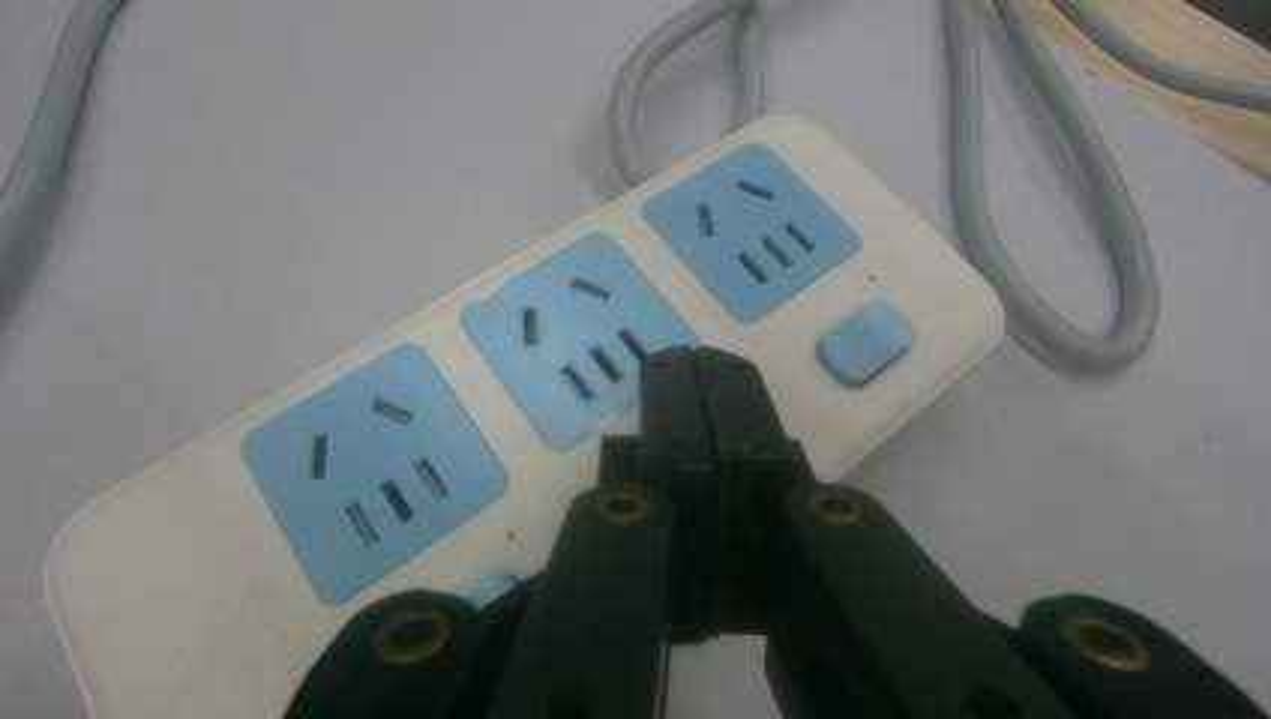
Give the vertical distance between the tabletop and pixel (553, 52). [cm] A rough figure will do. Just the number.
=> 0
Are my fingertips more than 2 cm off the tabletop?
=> Yes.
